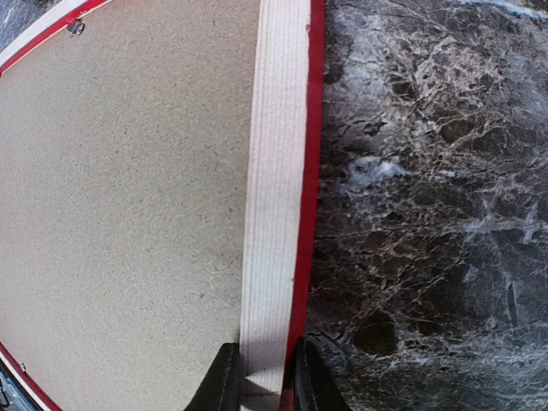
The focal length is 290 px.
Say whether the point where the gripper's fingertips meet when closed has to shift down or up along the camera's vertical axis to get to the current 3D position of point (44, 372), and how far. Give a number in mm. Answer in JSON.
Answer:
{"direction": "down", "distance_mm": 88}

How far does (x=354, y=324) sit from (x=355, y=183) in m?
0.047

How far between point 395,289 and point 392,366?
3.0 centimetres

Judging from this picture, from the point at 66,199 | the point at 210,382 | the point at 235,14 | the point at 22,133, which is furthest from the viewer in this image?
the point at 22,133

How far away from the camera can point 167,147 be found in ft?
0.347

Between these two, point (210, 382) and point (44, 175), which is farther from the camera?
point (44, 175)

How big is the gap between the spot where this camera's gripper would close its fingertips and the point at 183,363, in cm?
4.4

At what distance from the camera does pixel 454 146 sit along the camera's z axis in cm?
7.6

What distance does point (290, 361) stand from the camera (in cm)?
8.5

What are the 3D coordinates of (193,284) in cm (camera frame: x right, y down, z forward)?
(-2.8, 3.0, 10.6)

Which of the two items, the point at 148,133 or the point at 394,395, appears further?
the point at 148,133

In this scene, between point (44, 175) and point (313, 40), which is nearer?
point (313, 40)

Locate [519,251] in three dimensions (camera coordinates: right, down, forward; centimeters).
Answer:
(8.1, 1.4, 6.9)

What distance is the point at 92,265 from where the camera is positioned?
12.8 cm

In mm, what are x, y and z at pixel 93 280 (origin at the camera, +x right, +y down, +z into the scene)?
(-88, 38, 129)

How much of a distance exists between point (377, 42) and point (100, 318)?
0.174 m

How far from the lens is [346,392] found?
0.305 ft

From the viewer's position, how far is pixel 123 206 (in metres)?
0.116

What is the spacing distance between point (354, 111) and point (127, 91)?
0.095 metres

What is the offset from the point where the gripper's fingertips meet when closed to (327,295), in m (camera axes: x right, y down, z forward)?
(0.020, -0.022, 0.000)

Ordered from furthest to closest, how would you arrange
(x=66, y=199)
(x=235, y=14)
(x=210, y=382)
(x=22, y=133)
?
(x=22, y=133), (x=66, y=199), (x=235, y=14), (x=210, y=382)

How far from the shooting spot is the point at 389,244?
0.281 ft

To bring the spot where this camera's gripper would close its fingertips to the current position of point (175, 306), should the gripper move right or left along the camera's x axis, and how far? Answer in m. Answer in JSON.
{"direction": "left", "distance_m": 0.037}

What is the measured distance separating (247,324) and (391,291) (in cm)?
4.7

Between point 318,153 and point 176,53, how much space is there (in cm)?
7.0

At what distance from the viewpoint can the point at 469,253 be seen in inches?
2.98

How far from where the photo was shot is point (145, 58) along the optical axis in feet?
0.356
